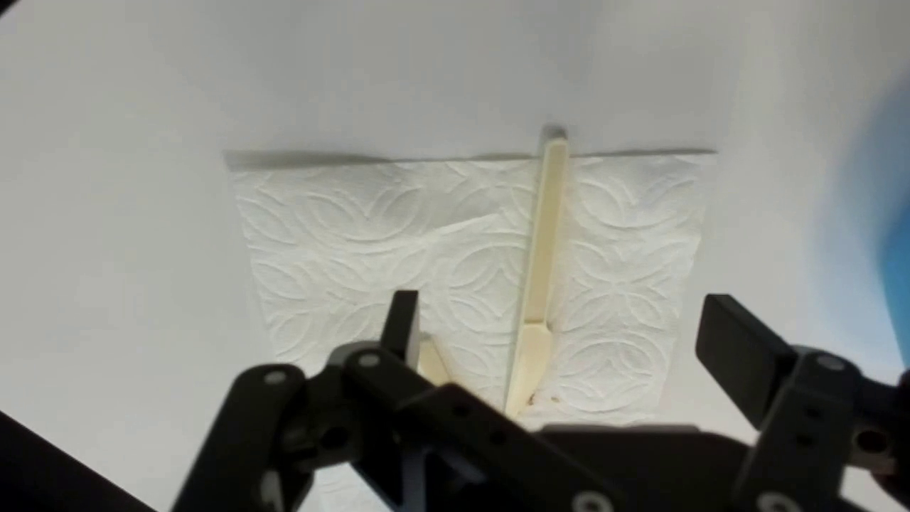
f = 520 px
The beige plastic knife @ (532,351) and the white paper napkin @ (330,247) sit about 102 mm from each other.
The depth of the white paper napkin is 208 mm.
